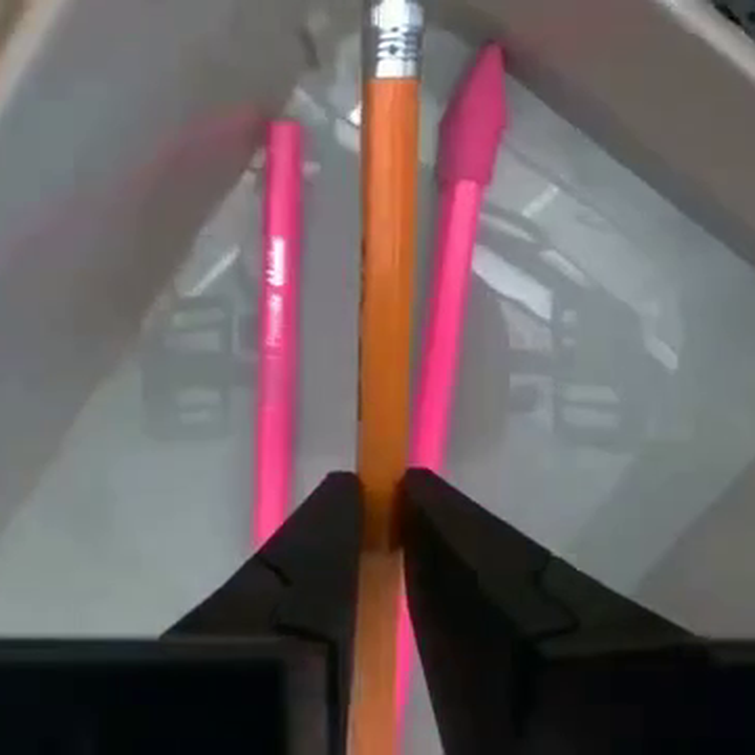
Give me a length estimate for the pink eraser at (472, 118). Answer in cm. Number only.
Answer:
2.4
